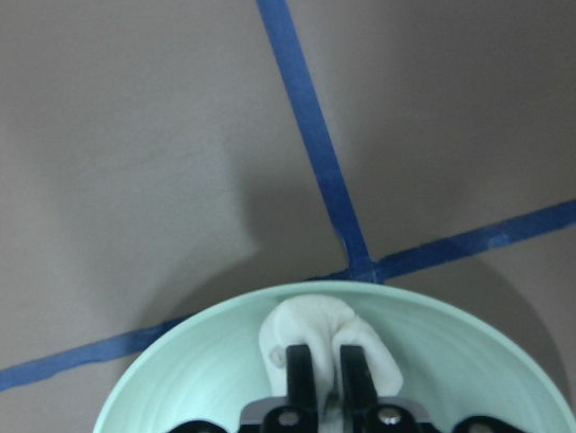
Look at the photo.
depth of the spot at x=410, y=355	19.7 centimeters
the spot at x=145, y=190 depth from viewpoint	19.2 centimeters
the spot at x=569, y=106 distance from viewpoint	17.5 centimeters
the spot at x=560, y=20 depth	16.7 centimeters
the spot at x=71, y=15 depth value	17.5 centimeters
